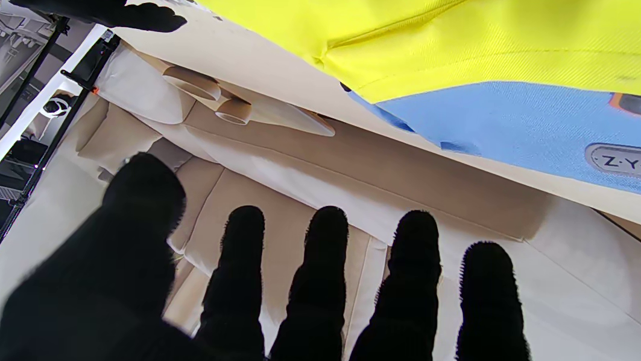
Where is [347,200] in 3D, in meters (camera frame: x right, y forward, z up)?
(0.045, 0.572, -0.034)

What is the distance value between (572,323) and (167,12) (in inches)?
27.38

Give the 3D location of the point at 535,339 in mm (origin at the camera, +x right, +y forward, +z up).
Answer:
(304, 475, -224)

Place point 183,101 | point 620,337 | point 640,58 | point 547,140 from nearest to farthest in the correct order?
point 640,58, point 547,140, point 620,337, point 183,101

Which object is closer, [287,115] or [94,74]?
[287,115]

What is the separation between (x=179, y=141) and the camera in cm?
82.6

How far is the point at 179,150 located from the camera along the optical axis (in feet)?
2.771

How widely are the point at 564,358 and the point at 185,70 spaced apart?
938 mm

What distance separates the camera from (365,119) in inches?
20.67

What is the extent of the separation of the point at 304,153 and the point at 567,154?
0.467m

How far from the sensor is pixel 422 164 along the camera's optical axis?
550 millimetres

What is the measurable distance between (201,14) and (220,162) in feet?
1.166

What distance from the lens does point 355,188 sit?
571 millimetres

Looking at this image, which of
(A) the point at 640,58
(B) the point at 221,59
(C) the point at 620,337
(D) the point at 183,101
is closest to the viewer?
(A) the point at 640,58

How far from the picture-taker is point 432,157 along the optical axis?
550 millimetres

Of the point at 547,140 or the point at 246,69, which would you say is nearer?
the point at 547,140

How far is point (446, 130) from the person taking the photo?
29.6 centimetres

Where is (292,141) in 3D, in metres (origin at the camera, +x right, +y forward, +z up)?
(-0.057, 0.667, 0.079)

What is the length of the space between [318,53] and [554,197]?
0.425 meters

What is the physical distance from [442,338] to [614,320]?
0.728ft

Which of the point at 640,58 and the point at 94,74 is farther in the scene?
the point at 94,74

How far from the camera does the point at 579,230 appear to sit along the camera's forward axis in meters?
0.474

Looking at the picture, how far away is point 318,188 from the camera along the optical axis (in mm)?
604
